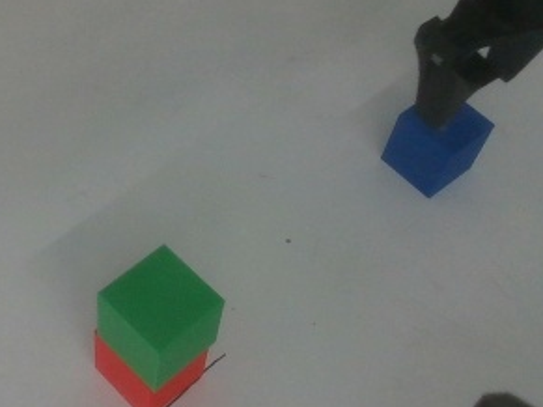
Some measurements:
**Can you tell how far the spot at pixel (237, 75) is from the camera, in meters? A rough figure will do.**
0.72 meters

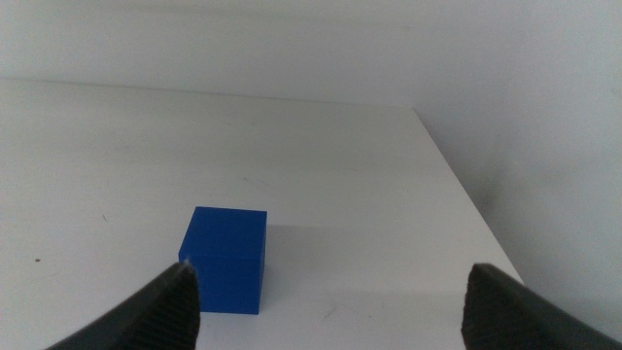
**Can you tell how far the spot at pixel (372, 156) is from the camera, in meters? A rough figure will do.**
0.52 meters

